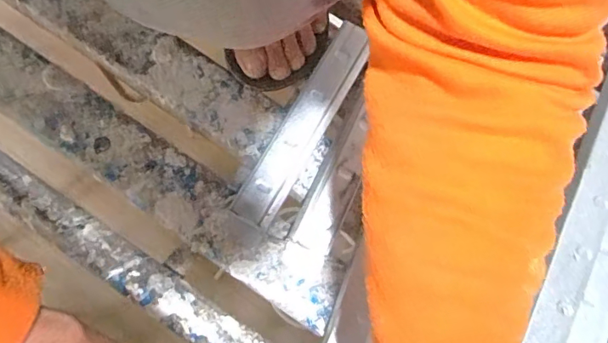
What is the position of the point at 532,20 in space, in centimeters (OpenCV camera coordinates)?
(8.6, -5.6, 17.8)

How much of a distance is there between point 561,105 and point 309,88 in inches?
11.32

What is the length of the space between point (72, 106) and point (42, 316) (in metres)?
0.258

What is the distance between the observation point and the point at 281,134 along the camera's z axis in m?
0.445

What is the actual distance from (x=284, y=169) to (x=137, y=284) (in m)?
0.164

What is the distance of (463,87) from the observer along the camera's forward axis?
0.200m

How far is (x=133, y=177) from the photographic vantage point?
1.469ft

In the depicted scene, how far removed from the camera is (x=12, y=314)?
0.250m

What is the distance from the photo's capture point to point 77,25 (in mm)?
484

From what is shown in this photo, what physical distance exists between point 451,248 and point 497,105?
0.061m

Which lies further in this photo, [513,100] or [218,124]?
[218,124]

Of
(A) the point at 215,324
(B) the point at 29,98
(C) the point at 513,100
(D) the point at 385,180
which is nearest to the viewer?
(C) the point at 513,100

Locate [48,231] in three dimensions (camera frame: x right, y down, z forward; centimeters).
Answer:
(-23.1, 5.4, 43.5)

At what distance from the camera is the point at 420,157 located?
0.206m

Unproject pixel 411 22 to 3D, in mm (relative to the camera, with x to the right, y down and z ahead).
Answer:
(47, -65, 209)

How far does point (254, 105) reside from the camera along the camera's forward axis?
47.1 centimetres

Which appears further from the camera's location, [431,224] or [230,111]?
[230,111]

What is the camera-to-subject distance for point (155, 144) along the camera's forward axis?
45.7 cm

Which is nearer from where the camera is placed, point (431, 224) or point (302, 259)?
point (431, 224)

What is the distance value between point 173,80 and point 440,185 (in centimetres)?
34.5

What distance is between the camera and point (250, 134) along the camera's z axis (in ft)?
1.524

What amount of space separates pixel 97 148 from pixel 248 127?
0.142 metres

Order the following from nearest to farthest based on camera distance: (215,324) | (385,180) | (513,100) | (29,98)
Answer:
(513,100) < (385,180) < (215,324) < (29,98)
